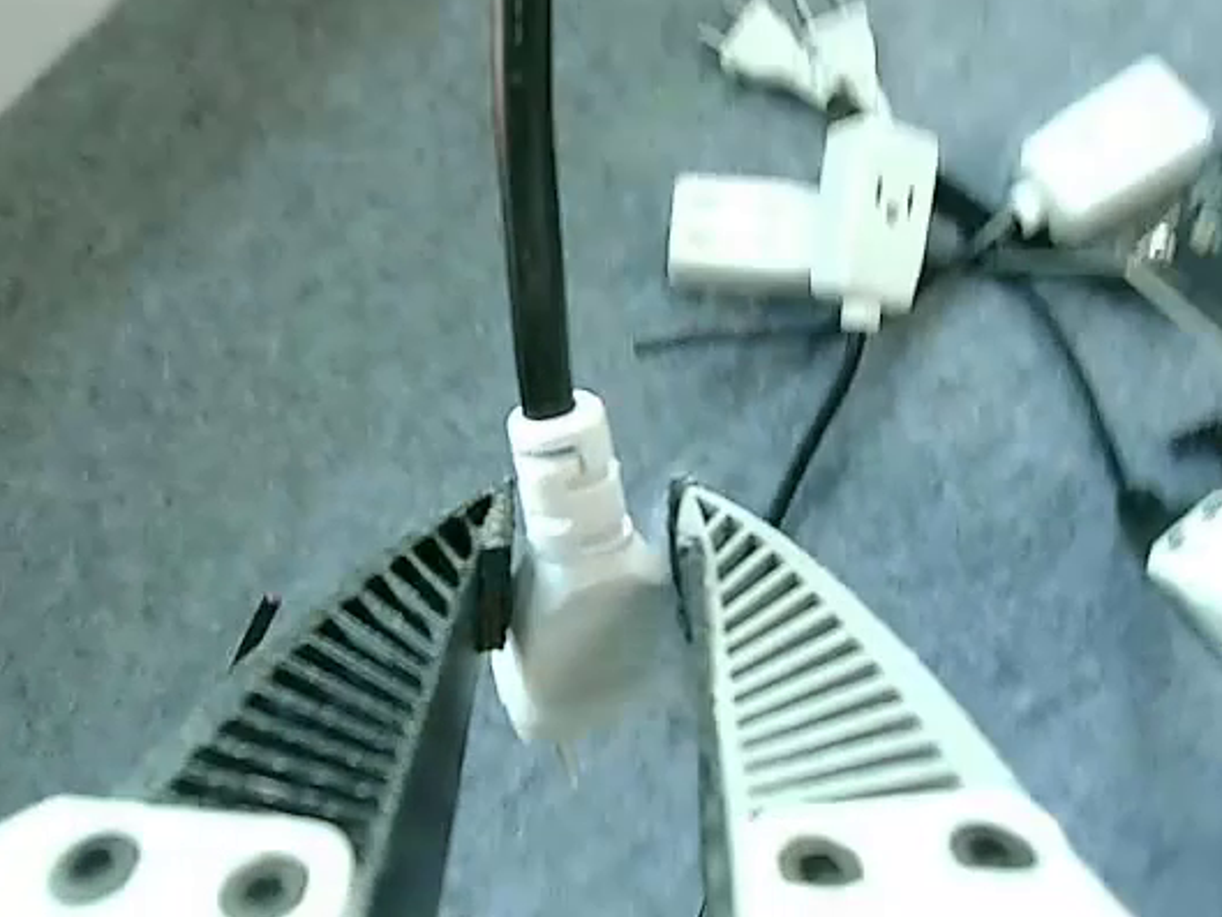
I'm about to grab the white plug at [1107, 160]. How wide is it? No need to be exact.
Around 41 millimeters, I'd say.

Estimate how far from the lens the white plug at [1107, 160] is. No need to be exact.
It's roughly 312 millimeters from the lens.

